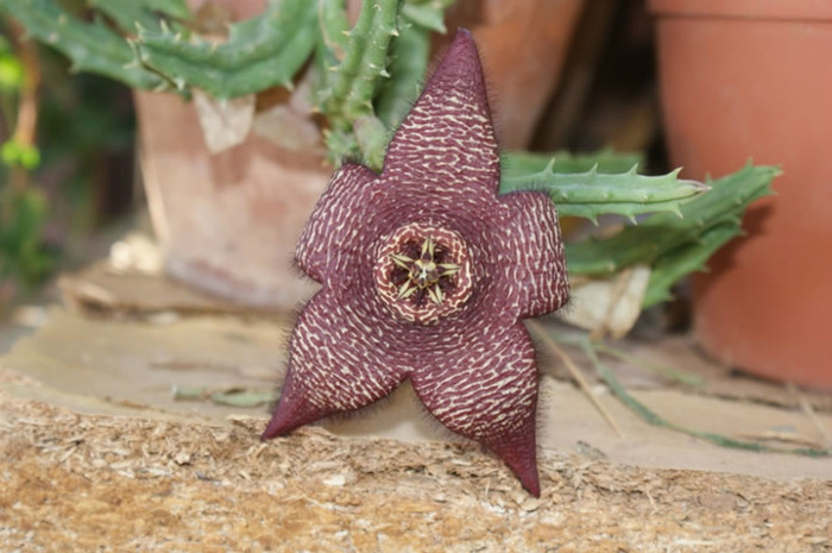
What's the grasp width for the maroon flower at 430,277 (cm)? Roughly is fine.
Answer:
7 centimetres
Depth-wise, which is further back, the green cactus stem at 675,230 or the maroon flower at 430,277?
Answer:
The green cactus stem
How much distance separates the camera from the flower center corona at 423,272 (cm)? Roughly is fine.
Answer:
26 centimetres
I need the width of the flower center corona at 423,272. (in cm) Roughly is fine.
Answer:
2 centimetres
